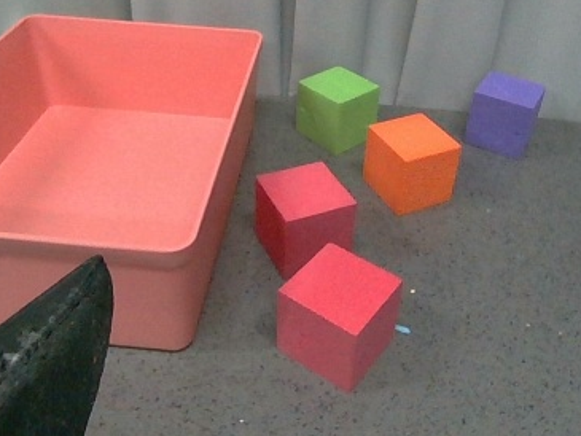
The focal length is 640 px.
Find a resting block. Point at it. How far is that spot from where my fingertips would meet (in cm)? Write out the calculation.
Where the fingertips would meet: at (367, 299), depth ≈ 10.2 cm
Resting block: at (336, 101), depth ≈ 61.9 cm
Forward = object depth - fingertip depth = 61.9 - 10.2 = 51.7 cm
Right of the fingertips ≈ 1.5 cm
Down from the fingertips ≈ -8.4 cm
Straight-line distance = √(forward² + right² + down²) = √(51.7² + 1.5² + (-8.4)²) = 52.4 cm
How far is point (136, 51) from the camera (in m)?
0.660
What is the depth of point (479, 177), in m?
0.627
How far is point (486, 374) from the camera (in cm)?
43.0
